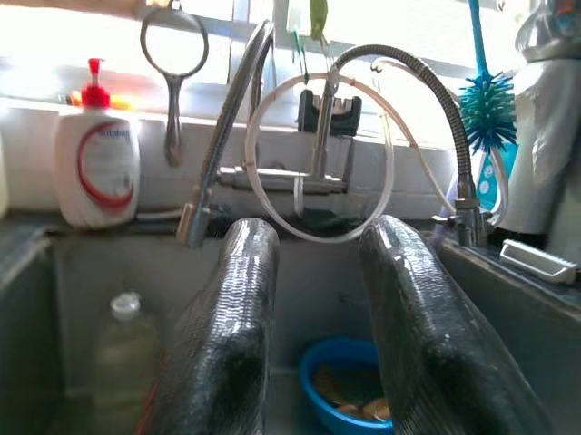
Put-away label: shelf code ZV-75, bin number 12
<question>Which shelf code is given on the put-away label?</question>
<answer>ZV-75</answer>
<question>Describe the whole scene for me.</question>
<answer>The camera looks into a dark sink, with two shiny dark gripper fingers reaching forward from the bottom of the view. A metal faucet, hoses and a loop of pale tubing are at the back, below a bright window. Bottles, a brush and a few other items stand or hang around the sink, and a container holding some brownish things sits inside it.</answer>
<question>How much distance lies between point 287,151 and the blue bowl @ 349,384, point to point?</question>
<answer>33.7 centimeters.</answer>
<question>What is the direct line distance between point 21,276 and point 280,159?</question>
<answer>32.0 centimeters.</answer>
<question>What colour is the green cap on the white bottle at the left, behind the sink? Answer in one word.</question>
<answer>Red</answer>
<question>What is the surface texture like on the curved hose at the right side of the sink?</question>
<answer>Ribbed, with closely spaced rings</answer>
